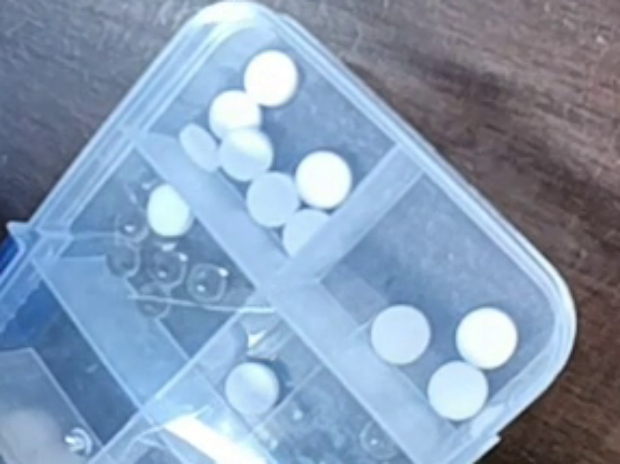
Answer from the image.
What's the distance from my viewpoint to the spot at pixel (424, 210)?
The depth is 9.7 centimeters.
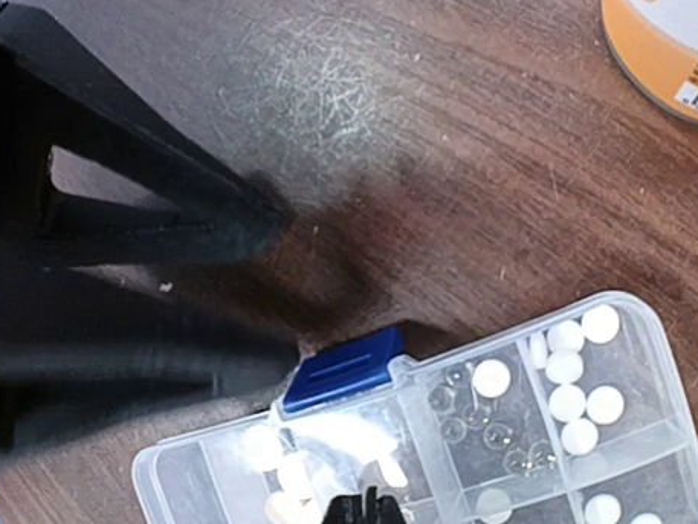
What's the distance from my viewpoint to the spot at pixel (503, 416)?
The depth is 10.6 centimeters.
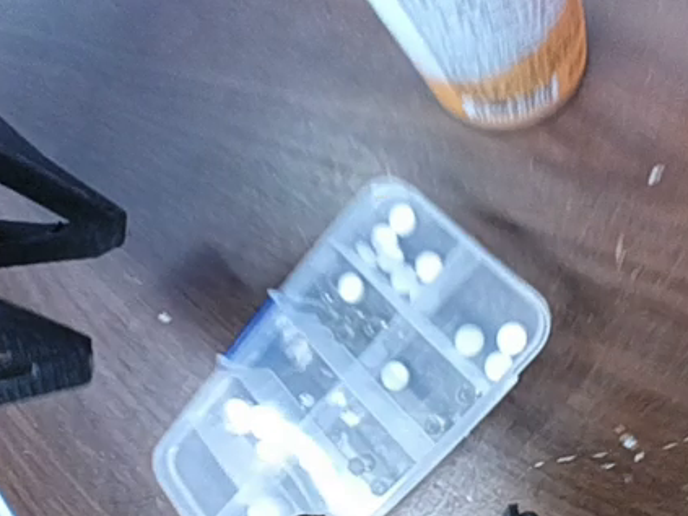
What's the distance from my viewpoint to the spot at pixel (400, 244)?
The depth is 16.8 centimeters.
